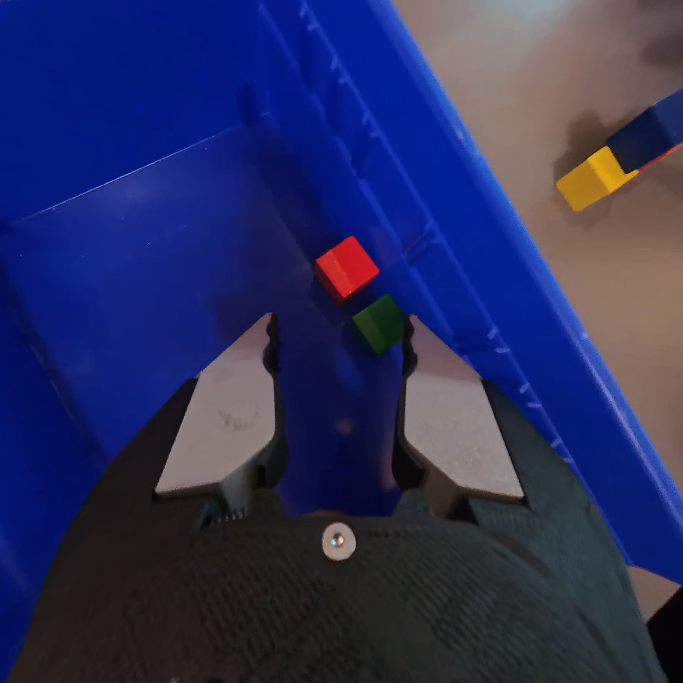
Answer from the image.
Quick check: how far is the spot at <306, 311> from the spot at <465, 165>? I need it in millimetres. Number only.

112

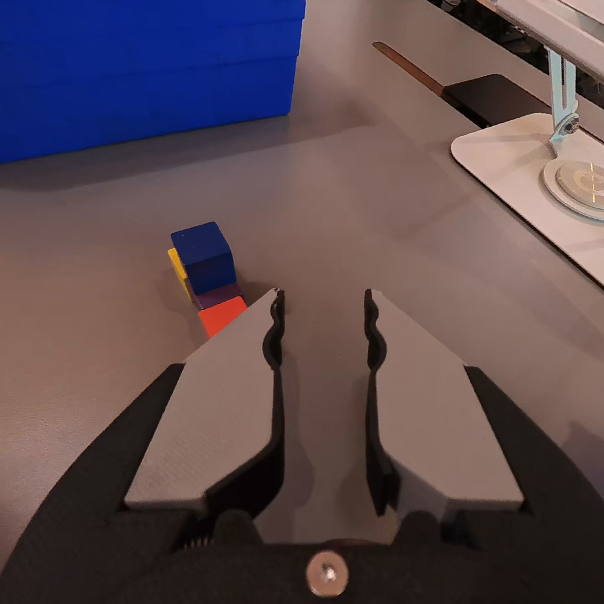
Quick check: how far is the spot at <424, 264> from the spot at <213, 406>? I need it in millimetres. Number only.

220

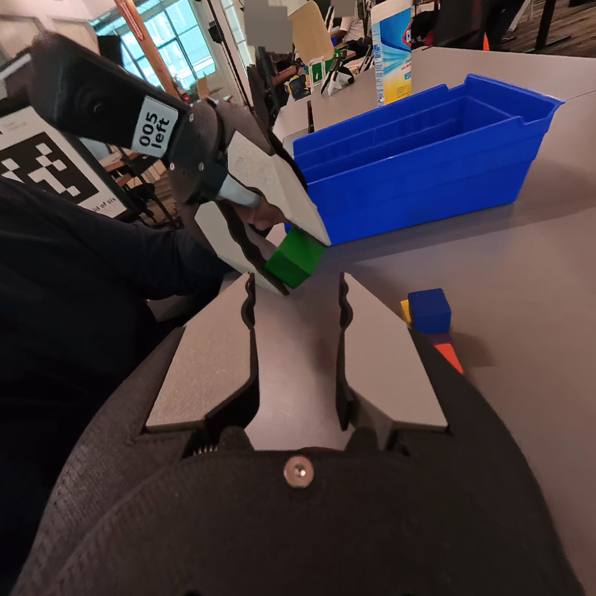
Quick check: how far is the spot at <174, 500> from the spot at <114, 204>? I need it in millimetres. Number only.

885

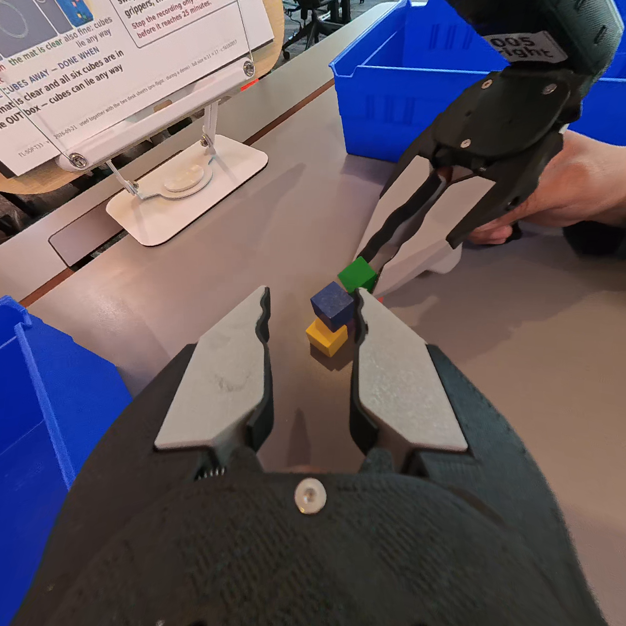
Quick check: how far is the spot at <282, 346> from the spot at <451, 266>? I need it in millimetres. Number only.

159

